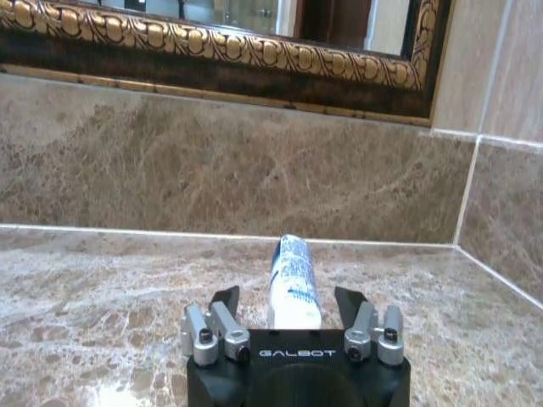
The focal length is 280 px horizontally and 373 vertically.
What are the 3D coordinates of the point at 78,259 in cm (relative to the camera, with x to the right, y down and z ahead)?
(-19.4, 3.8, 27.2)

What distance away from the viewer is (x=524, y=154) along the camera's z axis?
1.042ft

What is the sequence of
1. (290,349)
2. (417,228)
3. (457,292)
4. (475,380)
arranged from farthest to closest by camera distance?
1. (417,228)
2. (457,292)
3. (475,380)
4. (290,349)

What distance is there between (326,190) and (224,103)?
5.93 inches

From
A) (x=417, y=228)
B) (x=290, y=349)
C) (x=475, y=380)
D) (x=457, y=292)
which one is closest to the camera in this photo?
(x=290, y=349)

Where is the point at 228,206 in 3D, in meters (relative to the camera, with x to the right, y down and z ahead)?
(-0.057, -0.002, 0.344)

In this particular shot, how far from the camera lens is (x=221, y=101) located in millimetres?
317

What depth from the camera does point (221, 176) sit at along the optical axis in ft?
1.099

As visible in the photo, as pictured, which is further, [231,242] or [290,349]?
[231,242]

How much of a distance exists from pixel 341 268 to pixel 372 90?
0.542 feet

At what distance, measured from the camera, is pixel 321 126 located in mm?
342

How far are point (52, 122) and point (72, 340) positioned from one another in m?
0.197

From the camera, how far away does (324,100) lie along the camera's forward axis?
1.099ft

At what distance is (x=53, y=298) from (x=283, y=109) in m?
0.261

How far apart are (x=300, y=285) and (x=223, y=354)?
0.094 m

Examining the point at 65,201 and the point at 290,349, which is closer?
the point at 290,349

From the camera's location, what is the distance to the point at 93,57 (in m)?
0.283

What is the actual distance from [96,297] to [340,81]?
29.8 centimetres

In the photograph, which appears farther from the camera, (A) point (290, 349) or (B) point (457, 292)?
(B) point (457, 292)

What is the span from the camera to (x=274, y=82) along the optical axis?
1.042ft

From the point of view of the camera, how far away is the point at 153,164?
0.319 meters

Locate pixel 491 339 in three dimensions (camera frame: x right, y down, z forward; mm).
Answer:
(191, 87, 243)

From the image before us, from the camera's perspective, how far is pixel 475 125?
1.267 feet
